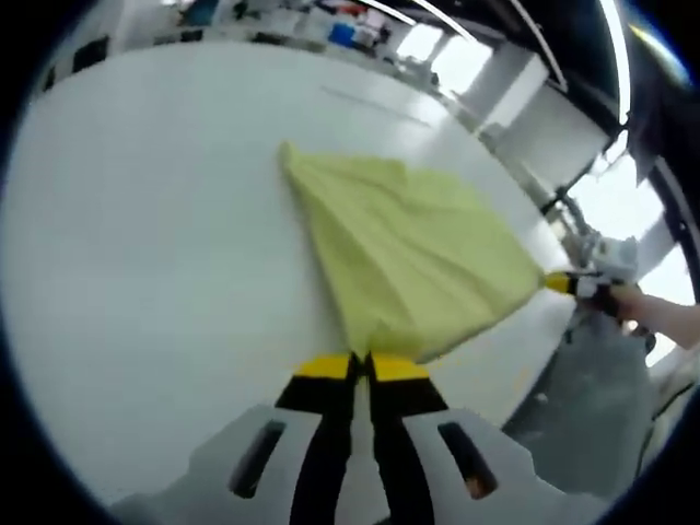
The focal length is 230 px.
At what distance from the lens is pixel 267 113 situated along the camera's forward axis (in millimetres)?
245

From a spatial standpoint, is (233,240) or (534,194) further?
(534,194)

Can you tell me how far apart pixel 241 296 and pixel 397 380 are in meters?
0.095

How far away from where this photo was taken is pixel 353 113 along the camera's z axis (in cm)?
35.3

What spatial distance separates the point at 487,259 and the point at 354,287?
184mm

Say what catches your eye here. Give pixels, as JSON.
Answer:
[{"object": "white bench", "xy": [142, 273]}]

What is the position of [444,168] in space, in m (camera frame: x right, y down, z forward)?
(0.152, -0.155, 0.374)

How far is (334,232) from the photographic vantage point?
16.6cm

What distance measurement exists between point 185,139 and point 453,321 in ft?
0.984

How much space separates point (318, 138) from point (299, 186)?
0.109 metres

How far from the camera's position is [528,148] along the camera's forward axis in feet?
10.982

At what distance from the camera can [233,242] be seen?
0.449ft

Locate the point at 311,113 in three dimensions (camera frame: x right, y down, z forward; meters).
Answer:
(-0.070, -0.209, 0.290)

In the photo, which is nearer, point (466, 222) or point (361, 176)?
point (361, 176)

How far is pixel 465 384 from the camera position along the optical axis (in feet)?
0.489

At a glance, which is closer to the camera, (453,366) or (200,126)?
(453,366)

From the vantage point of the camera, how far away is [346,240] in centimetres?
16.4

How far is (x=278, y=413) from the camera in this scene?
0.060 metres
